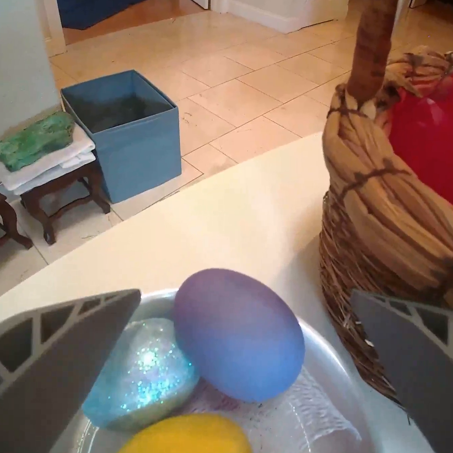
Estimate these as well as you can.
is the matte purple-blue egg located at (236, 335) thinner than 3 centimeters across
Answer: no
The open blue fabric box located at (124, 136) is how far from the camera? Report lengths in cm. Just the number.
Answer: 108.1
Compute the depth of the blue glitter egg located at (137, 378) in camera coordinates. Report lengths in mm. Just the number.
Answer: 114
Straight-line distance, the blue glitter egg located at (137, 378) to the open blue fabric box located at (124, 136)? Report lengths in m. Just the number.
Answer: 1.075
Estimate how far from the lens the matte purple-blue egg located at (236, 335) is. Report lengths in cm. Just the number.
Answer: 10.5
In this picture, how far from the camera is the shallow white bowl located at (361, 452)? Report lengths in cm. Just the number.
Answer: 10.9
